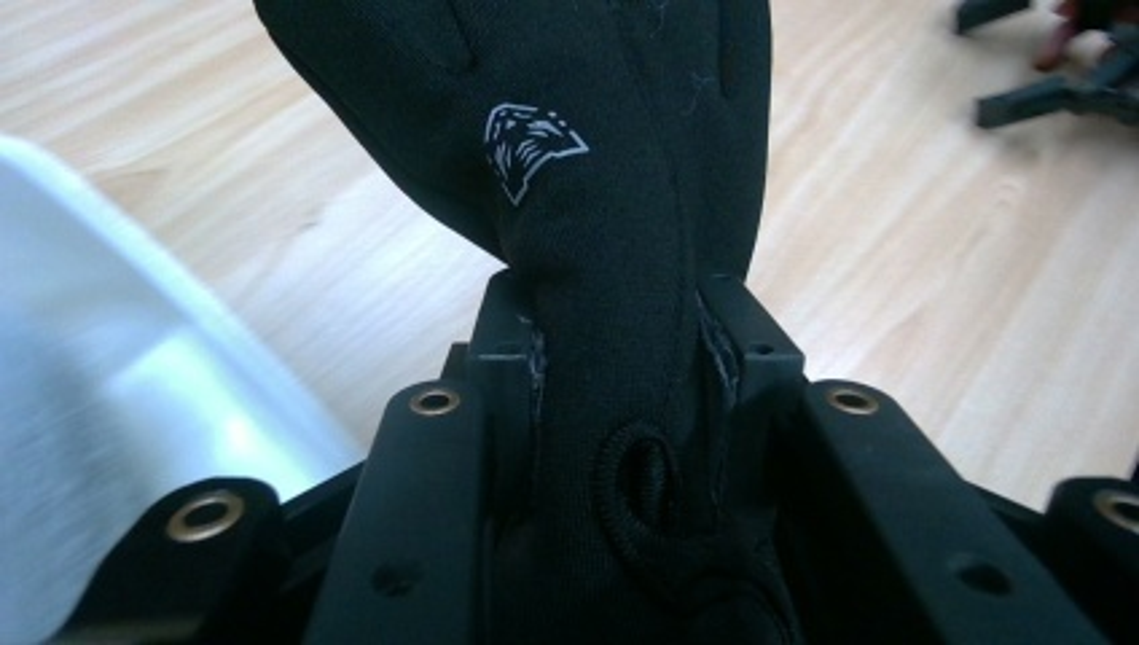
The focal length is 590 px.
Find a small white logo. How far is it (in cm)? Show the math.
Pixel: (533, 138)
Edge pixels: (491, 168), (557, 117)
Span in pixels = √((557 - 491)² + (168 - 117)²) = 83 px
Actual span ≈ 1.4 cm
Depth = focal length · actual span / span in pixels = 590 · 1.4 / 83 = 10.0 cm
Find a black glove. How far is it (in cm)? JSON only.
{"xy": [560, 116], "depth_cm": 9.4}
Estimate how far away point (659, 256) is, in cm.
9.1
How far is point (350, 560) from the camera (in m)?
0.05
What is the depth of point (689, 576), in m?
0.08
